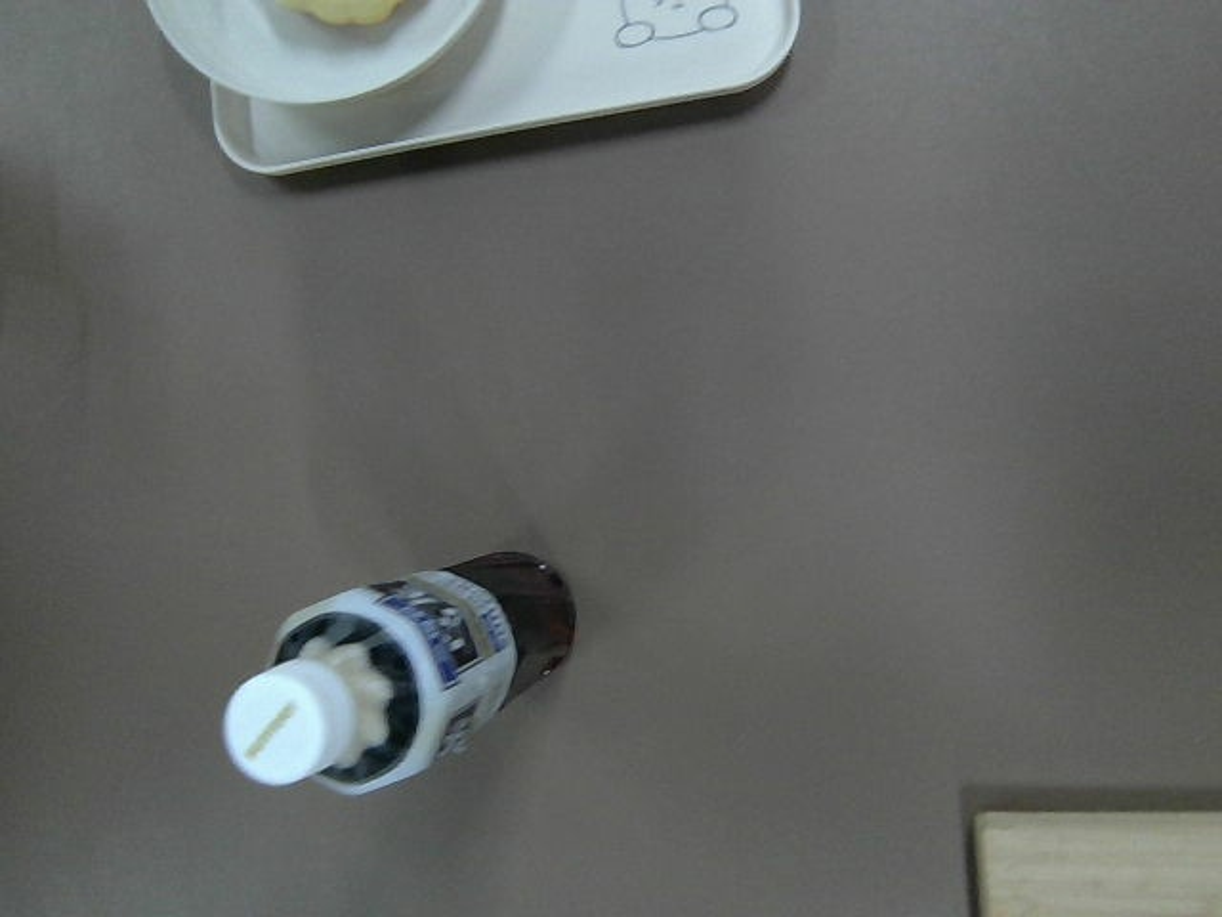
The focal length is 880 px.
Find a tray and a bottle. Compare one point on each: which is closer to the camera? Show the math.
Tray: pixel (537, 62), depth ≈ 43.9 cm
Bottle: pixel (379, 686), depth ≈ 28.6 cm
Compare the depths: 28.6 < 43.9
Closer: bottle
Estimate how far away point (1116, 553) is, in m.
0.39
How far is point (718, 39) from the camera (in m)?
0.42
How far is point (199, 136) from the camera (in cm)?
47.2
